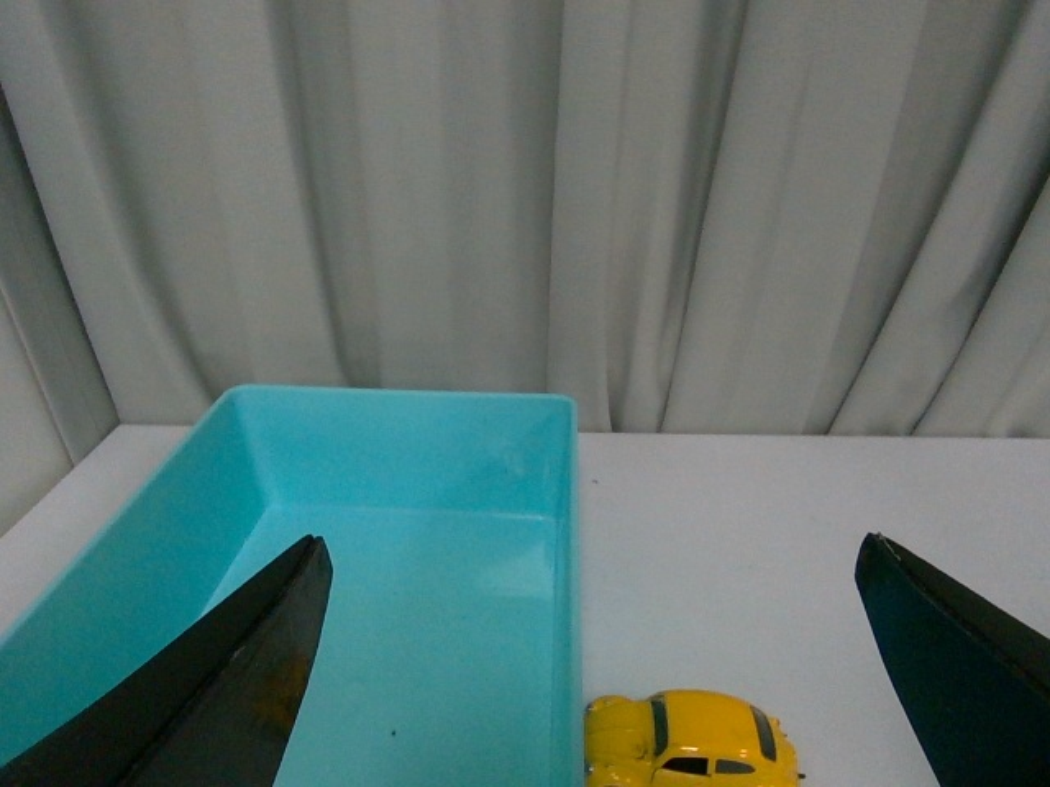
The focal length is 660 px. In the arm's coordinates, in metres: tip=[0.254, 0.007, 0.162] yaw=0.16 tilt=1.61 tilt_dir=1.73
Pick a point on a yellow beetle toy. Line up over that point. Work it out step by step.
Yellow beetle toy: pixel (694, 741)
Spot straight below the gripper: below the image
Gap right in the image: about 0.075 m
Gap up in the image: about 0.113 m
Image right, in the arm's axes = (cos(yaw), sin(yaw)) = (cos(0.16), sin(0.16)) = (0.987, 0.159)
Image up, in the arm's axes = (-sin(yaw), cos(yaw)) = (-0.159, 0.987)
Move = gap right * image right + gap up * image up = 0.075 * (0.987, 0.159) + 0.113 * (-0.159, 0.987) = (0.056, 0.123) m
Target = tip + move = (0.254, 0.007) + (0.056, 0.123) = (0.310, 0.130) m
Distance to move = sqrt(0.056^2 + 0.123^2) = 0.135 m
Already lined up (within 0.02 m)? 0.135 >= 0.02, so no
